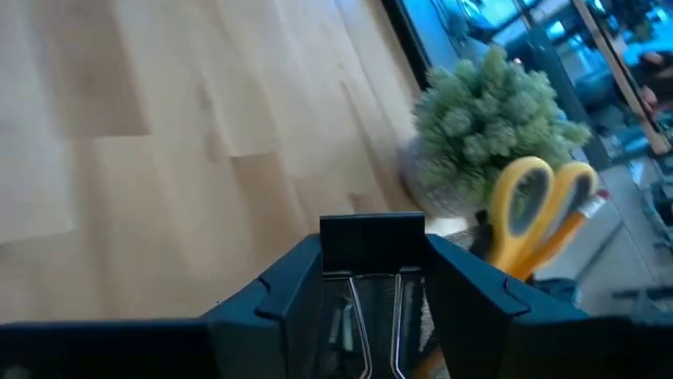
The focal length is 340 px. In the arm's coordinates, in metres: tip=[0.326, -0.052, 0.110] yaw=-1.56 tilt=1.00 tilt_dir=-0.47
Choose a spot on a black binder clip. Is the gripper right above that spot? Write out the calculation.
Black binder clip: at (372, 244)
Where the gripper would land: (376, 247)
Error right in the image ~ -0.007 m
Error up in the image ~ -0.003 m
Image right, in the arm's axes = (cos(yaw), sin(yaw)) = (cos(-1.56), sin(-1.56)) = (0.011, -1.000)
Image up, in the arm's axes = (-sin(yaw), cos(yaw)) = (1.000, 0.011)
Move = error right * image right + error up * image up = -0.007 * (0.011, -1.000) + (-0.003) * (1.000, 0.011) = (-0.003, 0.007) m
Goal = tip + move = (0.326, -0.052) + (-0.003, 0.007) = (0.323, -0.045) m
Length of the move = sqrt((-0.003)**2 + 0.007**2) = 0.008 m
Lined up (within 0.02 m)? 0.008 < 0.02, so yes
